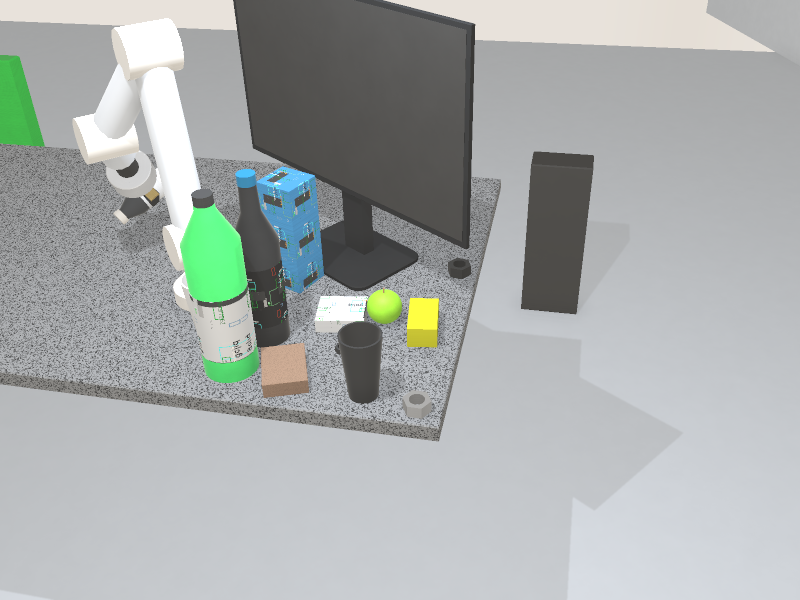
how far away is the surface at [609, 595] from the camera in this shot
2.03 m
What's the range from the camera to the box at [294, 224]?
1.45 m
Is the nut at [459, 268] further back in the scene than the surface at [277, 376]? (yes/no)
Yes
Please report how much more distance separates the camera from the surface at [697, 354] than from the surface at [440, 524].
0.57 m
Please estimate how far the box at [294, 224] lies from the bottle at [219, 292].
0.26 m
